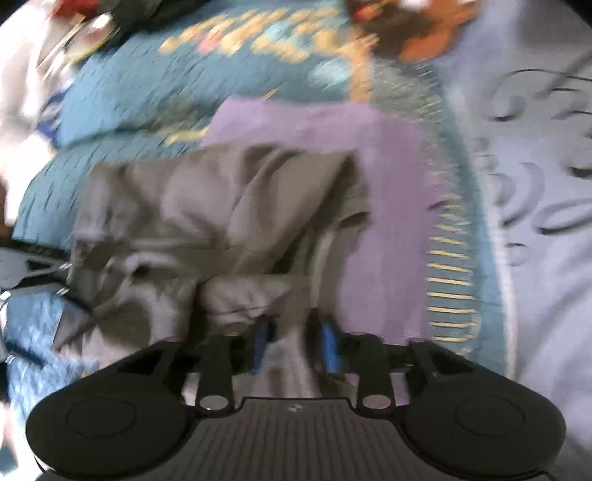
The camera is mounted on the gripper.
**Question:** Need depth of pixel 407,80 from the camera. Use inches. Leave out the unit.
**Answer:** 13.1

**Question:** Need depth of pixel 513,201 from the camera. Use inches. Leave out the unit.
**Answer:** 10.2

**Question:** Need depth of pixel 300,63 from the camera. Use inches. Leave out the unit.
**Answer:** 12.9

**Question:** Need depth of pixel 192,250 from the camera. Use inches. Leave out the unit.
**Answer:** 8.2

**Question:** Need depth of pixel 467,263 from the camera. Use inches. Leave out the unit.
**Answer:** 11.3

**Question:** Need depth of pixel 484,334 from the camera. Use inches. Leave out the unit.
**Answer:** 10.6

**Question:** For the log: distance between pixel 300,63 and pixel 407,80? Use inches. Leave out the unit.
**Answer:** 6.5

